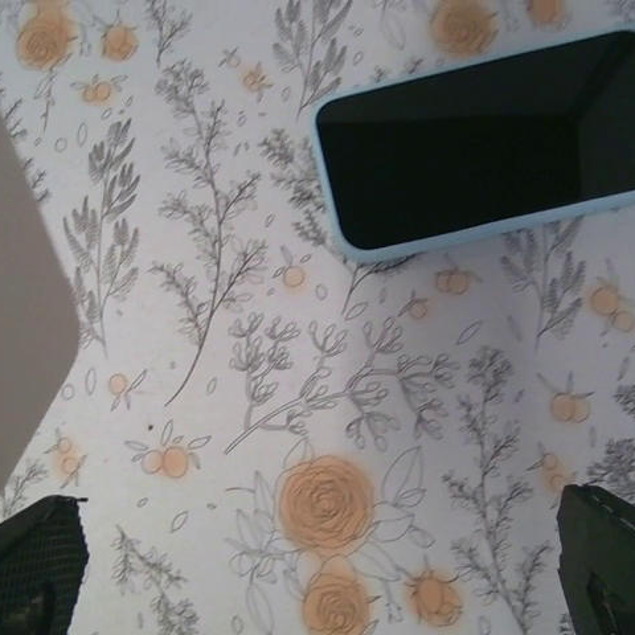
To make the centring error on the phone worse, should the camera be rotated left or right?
Left

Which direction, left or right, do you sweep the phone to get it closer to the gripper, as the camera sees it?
Left

